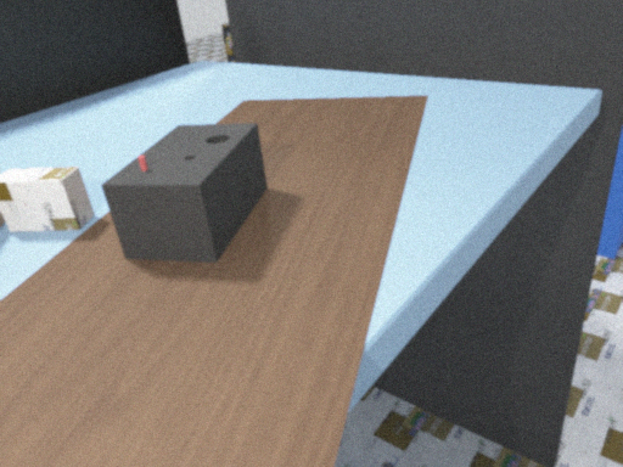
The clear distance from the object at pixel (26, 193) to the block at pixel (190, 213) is 60mm.
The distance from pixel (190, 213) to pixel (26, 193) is 153mm.
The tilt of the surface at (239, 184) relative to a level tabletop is 90°.
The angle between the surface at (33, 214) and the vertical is 0°.
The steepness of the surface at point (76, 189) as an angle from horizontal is 90°.
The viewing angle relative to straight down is 60°.
